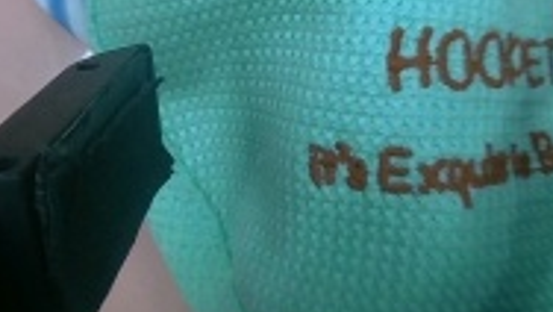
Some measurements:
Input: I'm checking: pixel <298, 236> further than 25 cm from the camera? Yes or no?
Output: No.
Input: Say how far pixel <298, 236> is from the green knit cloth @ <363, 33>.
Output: Roughly 3.4 cm.
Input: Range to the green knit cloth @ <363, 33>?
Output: Roughly 9.8 cm.
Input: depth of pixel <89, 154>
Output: Roughly 7.9 cm.
